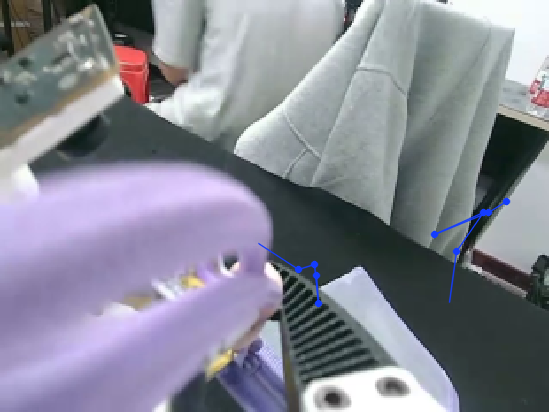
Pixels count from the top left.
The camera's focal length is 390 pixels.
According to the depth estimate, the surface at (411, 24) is 43.6 cm from the camera.
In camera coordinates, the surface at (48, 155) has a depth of 44.7 cm.
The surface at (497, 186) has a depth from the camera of 174.0 cm.
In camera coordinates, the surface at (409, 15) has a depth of 43.1 cm.
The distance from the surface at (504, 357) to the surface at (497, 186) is 158.6 cm.
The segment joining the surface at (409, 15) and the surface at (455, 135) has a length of 17.0 cm.
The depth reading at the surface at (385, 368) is 8.5 cm.
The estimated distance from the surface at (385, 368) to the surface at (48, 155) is 47.4 cm.
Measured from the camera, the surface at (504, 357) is 36.5 cm away.
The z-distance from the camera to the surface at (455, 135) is 51.6 cm.
